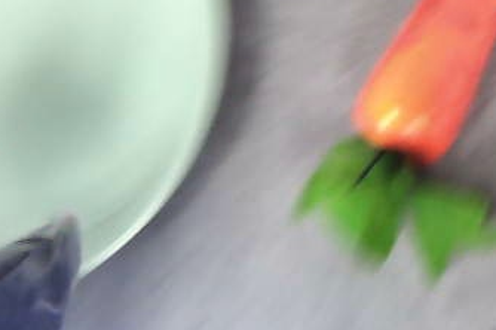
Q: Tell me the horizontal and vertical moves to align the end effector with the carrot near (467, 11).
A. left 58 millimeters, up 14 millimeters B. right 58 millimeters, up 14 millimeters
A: B
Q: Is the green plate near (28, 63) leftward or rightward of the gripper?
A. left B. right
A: A
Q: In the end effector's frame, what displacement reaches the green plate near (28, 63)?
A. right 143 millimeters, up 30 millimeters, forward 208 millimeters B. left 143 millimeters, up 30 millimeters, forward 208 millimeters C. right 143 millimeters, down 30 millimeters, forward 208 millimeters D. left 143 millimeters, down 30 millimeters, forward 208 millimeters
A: D
